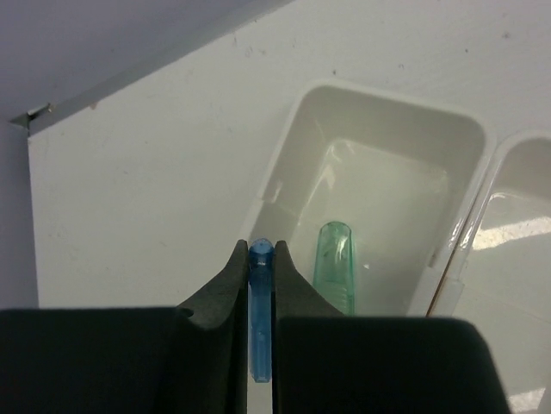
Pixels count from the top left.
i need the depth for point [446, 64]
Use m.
0.212 m
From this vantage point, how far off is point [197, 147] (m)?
0.269 m
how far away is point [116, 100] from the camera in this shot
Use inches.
12.2 in
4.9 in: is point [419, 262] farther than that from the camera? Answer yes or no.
Yes
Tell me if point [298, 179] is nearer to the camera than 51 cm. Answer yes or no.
Yes
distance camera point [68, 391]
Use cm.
3.0 cm
